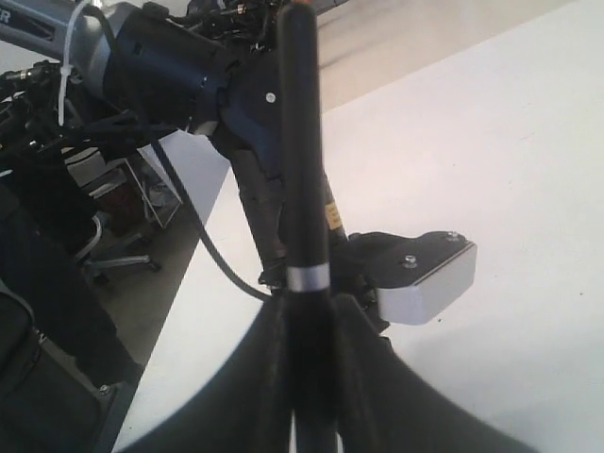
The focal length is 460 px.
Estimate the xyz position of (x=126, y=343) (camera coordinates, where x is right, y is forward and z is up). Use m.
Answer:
(-0.792, 2.130, -0.626)

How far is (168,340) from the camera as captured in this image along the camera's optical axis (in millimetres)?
534

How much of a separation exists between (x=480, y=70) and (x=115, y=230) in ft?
9.68

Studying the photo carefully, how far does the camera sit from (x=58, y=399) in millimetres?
415

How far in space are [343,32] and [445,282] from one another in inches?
62.97

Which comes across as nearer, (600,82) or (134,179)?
(600,82)

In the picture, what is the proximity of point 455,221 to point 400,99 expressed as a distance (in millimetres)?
422

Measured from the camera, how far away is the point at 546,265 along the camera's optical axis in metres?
0.38

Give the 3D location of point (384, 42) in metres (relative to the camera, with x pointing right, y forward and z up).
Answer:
(0.227, 1.272, 0.445)

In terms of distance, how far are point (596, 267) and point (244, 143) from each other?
0.917 feet

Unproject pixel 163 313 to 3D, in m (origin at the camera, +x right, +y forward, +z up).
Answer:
(-0.649, 2.204, -0.507)

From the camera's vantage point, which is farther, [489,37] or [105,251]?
[105,251]

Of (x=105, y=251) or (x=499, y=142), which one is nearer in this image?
(x=499, y=142)

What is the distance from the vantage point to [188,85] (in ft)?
0.87

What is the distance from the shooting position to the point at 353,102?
95.9cm

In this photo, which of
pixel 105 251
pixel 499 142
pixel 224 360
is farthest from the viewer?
pixel 105 251

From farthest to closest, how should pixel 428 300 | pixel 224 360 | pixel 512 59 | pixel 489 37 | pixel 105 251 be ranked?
pixel 105 251, pixel 489 37, pixel 512 59, pixel 224 360, pixel 428 300

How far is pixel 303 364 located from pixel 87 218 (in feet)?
9.00

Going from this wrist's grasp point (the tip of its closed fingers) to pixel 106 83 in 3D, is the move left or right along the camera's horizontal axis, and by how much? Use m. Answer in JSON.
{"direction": "left", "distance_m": 0.112}

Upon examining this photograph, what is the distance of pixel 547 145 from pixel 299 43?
49.9 centimetres

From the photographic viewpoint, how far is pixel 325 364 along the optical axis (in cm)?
10.1

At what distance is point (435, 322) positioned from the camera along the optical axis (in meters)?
0.38

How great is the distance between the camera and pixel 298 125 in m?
0.10

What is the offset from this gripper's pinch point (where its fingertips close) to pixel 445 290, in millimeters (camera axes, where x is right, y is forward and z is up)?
(73, 122, -10)

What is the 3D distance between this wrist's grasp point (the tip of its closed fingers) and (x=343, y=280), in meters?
0.14

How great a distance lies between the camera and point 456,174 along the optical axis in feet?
1.80

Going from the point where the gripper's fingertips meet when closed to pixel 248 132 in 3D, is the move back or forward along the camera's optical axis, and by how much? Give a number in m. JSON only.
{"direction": "forward", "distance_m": 0.151}
